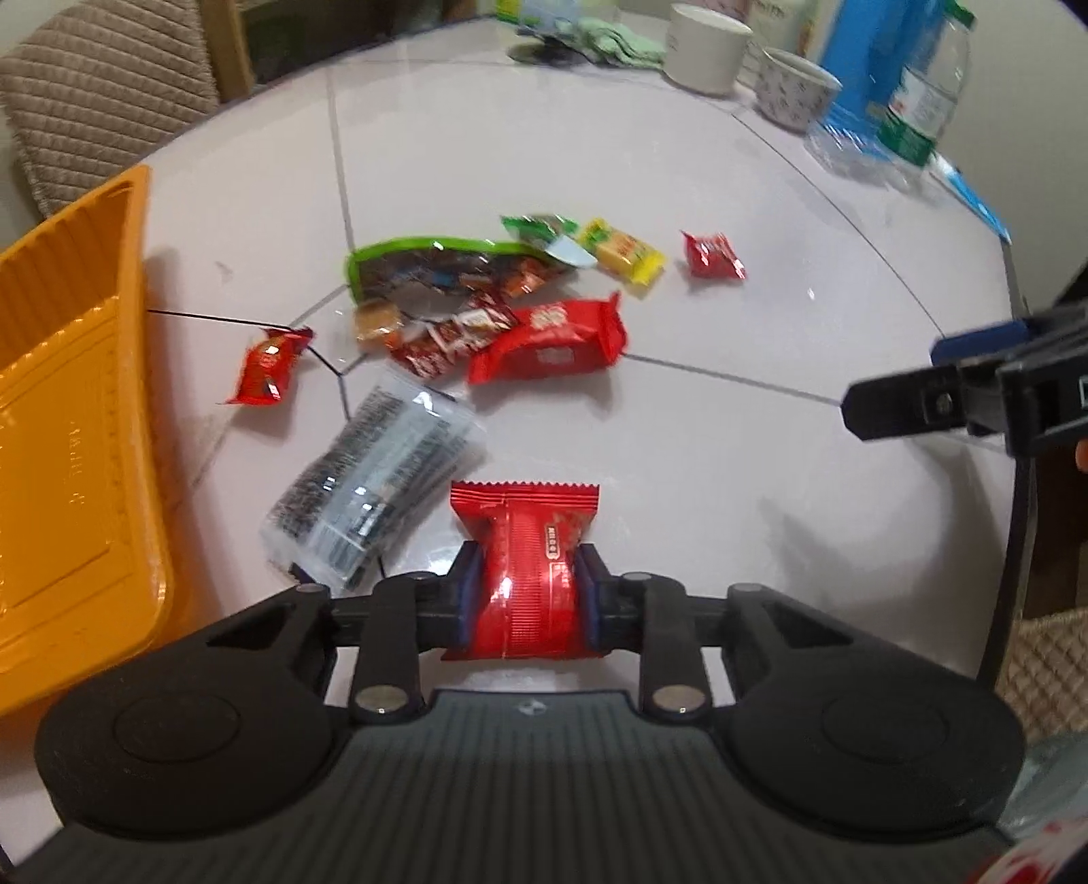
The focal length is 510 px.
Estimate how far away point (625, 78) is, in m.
0.418
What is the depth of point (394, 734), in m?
0.054
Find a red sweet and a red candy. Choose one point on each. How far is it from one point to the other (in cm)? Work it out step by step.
Red sweet: at (564, 336), depth ≈ 19.5 cm
Red candy: at (527, 526), depth ≈ 15.0 cm
Offset in the image plane ≈ 6.7 cm
Depth offset = 19.5 - 15.0 = 4.5 cm
Distance = √(offset in the image plane² + depth offset²) = √(6.7² + 4.5²) = 8.1 cm
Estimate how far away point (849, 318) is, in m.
0.264
